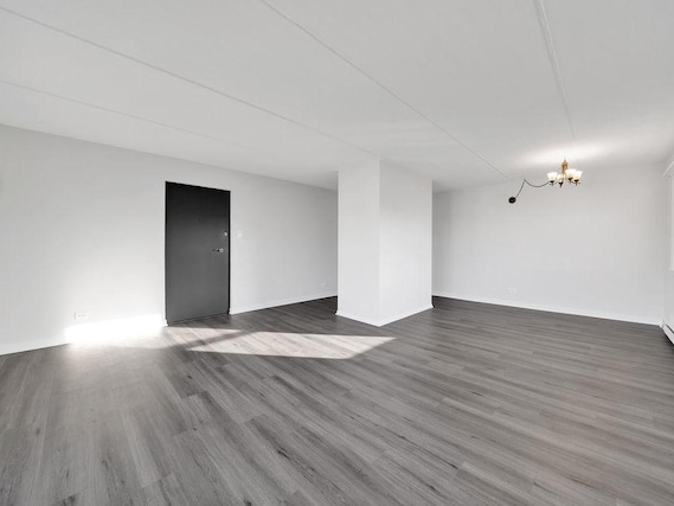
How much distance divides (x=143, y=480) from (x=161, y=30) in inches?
101

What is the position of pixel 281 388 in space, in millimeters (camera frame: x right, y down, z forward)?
(-471, 1157, 2424)

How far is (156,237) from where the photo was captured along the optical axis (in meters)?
4.22

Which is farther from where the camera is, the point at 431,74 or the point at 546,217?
the point at 546,217

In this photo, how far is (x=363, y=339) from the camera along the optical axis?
365 cm

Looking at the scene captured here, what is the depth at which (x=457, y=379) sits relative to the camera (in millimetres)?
2529

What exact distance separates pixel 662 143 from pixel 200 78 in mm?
5369

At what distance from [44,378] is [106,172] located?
2.52 meters

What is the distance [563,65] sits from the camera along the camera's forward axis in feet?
6.52

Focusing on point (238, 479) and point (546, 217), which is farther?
point (546, 217)

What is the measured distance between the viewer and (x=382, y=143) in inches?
141

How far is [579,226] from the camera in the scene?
4.85 meters

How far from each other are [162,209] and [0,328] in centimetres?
213

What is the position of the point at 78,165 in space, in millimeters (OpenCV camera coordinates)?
(-3212, -1096, 3602)

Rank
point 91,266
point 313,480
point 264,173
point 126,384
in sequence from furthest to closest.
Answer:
point 264,173
point 91,266
point 126,384
point 313,480

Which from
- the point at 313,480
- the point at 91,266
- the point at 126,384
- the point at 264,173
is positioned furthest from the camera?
the point at 264,173

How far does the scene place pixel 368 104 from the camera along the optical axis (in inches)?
102

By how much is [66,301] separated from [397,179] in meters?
4.78

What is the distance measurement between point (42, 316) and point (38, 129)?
7.06 ft

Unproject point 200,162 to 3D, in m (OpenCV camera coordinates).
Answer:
(-2.16, -1.44, 4.56)

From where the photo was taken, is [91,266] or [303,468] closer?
[303,468]

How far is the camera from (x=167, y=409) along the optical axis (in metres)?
2.13

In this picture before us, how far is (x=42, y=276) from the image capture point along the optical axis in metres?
3.39
